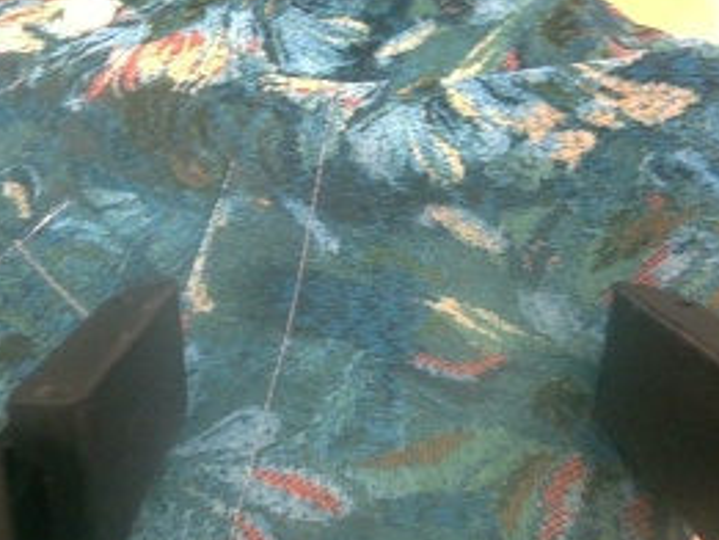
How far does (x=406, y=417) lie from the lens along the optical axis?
0.104m

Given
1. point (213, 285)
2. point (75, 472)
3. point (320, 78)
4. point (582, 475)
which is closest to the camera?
point (75, 472)

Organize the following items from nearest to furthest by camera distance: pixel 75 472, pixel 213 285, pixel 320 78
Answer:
pixel 75 472 < pixel 213 285 < pixel 320 78

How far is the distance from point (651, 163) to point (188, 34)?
0.110 meters

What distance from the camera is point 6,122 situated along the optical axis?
137 millimetres

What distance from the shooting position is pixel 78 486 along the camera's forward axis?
0.063 m

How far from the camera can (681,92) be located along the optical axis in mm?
133

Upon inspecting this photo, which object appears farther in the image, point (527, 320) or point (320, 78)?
point (320, 78)

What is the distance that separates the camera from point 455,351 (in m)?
0.111

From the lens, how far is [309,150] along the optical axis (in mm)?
133

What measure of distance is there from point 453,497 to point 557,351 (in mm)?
34

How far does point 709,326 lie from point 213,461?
0.076 m

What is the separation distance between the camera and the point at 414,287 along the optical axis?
0.385 feet

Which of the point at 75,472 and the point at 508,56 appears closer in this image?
the point at 75,472

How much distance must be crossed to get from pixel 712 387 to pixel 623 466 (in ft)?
0.071

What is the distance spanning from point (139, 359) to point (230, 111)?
8.0 centimetres

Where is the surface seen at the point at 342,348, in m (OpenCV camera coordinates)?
(-0.003, 0.015, 0.110)

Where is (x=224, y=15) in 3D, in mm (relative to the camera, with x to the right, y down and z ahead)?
(-34, -64, 150)

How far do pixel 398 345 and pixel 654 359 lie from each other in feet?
0.148

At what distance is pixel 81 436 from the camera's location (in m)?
0.062

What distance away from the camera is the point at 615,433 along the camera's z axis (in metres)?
0.088

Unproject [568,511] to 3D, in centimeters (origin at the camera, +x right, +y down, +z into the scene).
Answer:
(3.4, 3.9, 9.6)

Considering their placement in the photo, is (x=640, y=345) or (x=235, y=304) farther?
(x=235, y=304)
